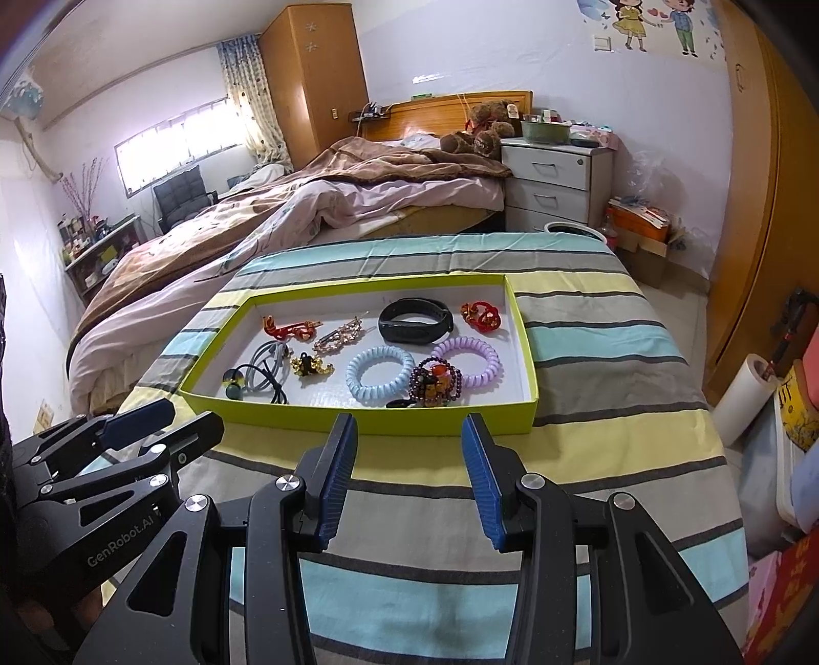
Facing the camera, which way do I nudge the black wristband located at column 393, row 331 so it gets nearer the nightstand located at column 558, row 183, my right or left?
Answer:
left
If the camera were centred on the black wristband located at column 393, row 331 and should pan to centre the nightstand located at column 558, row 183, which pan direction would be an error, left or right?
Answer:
left
